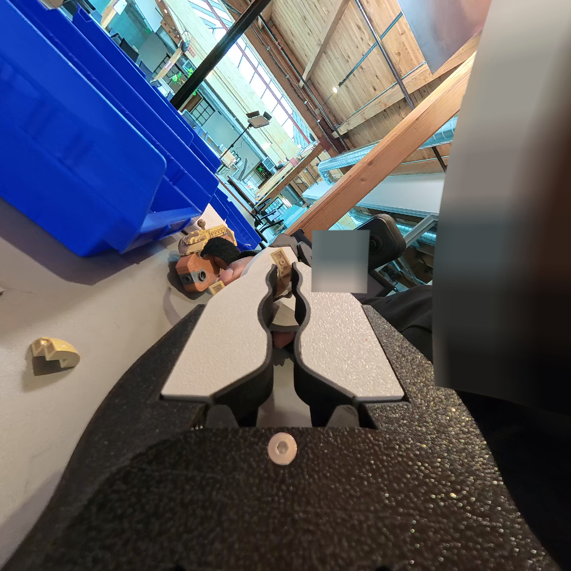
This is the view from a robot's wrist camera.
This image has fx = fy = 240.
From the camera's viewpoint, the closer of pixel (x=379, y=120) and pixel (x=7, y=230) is pixel (x=7, y=230).
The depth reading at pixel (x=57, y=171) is 16 cm.
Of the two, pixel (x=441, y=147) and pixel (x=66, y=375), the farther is pixel (x=441, y=147).
